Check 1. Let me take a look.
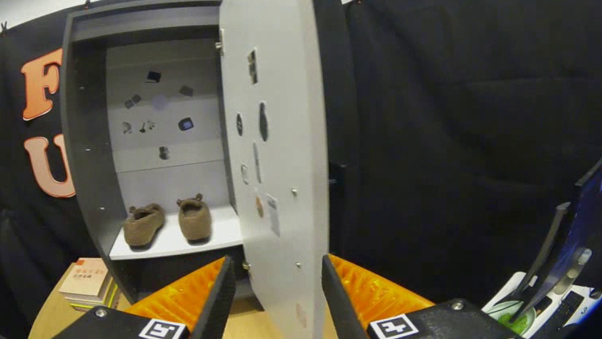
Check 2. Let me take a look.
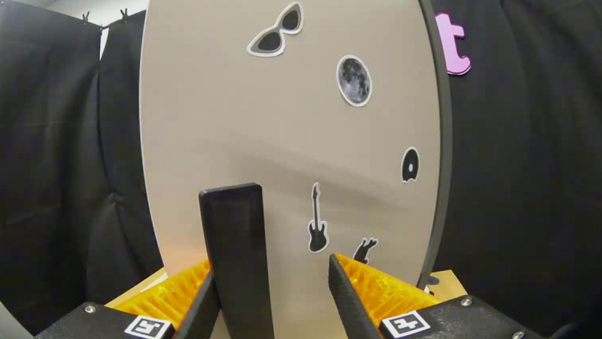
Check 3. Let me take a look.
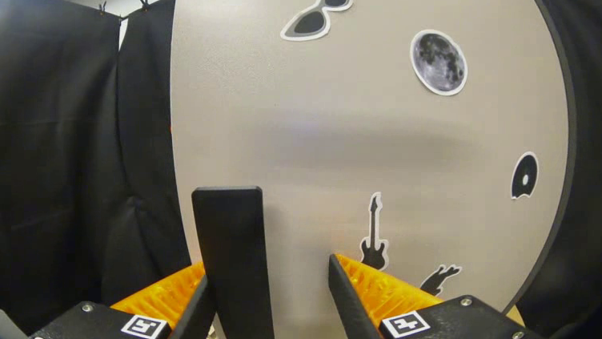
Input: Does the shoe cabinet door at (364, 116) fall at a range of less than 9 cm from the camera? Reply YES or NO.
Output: NO
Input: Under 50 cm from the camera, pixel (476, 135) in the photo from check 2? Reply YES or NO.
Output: NO
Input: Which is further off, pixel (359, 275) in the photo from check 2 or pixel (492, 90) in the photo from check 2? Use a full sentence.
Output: Checking pixel (359, 275) in the photo from check 2 against pixel (492, 90) in the photo from check 2, the farther from the camera turns out to be pixel (492, 90) in the photo from check 2.
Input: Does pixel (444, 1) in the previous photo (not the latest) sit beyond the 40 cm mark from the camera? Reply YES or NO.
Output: YES
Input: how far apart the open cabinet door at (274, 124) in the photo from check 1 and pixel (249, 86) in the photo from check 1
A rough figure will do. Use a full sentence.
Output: The distance of the open cabinet door at (274, 124) in the photo from check 1 from pixel (249, 86) in the photo from check 1 is about 9 cm.
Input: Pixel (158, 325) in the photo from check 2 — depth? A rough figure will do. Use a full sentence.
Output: Pixel (158, 325) in the photo from check 2 has a depth from the camera of 7 cm.
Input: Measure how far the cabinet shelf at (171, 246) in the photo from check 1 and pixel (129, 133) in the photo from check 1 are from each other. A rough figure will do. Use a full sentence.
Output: The distance from the cabinet shelf at (171, 246) in the photo from check 1 to pixel (129, 133) in the photo from check 1 is 41 cm.
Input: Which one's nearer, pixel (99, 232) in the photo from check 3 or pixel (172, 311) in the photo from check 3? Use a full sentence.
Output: Between pixel (99, 232) in the photo from check 3 and pixel (172, 311) in the photo from check 3, the lens is nearest to pixel (172, 311) in the photo from check 3.
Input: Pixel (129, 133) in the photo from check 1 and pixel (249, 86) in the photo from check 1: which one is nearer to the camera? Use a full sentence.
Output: The nearer to the camera, of pixel (129, 133) in the photo from check 1 and pixel (249, 86) in the photo from check 1, is pixel (249, 86) in the photo from check 1.
